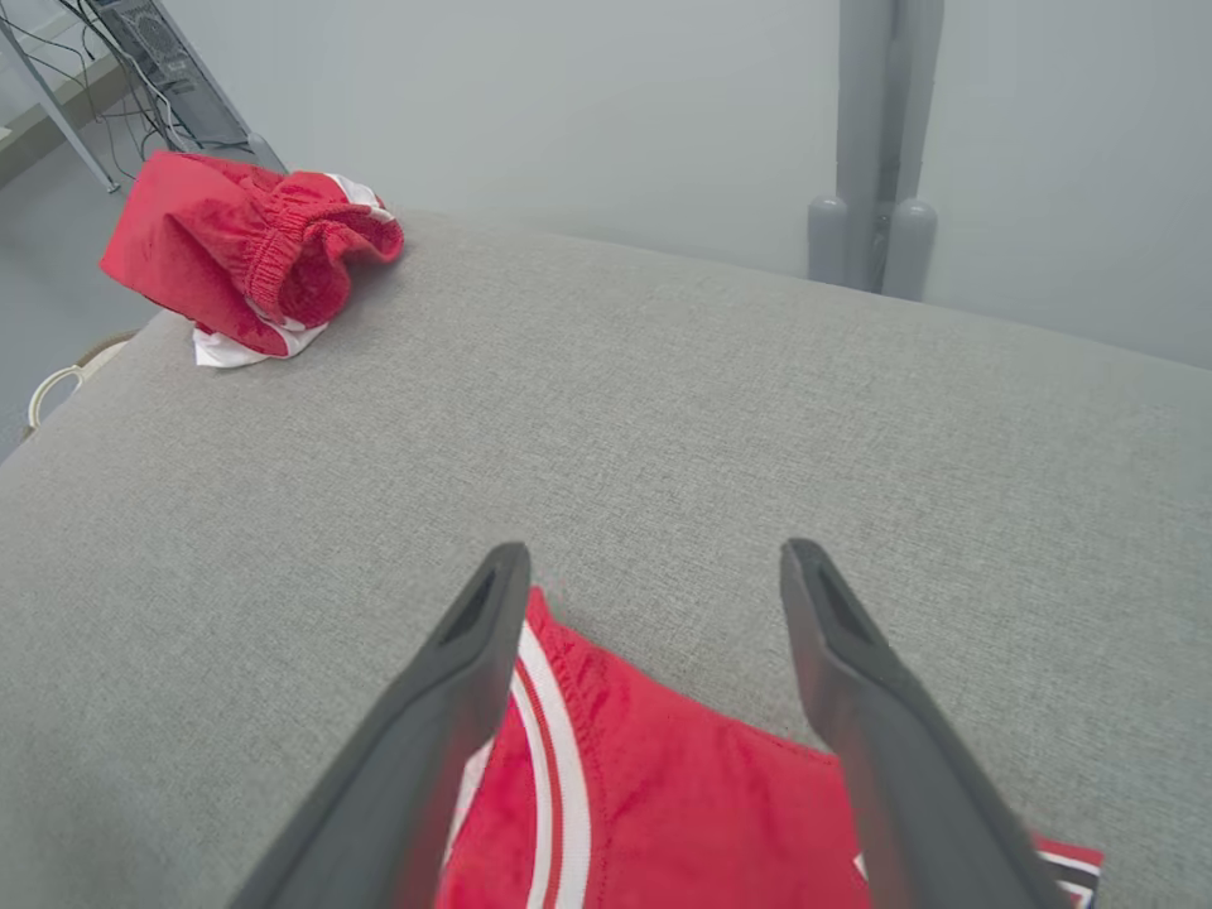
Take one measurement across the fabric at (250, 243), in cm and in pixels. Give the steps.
True span ≈ 15.3 cm
Endpoints: (159, 151), (328, 321)
Span in the image = √((328 − 159)² + (321 − 151)²) = 240 px
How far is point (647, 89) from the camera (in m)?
0.593
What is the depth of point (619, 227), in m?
0.767
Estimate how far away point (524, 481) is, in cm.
30.3
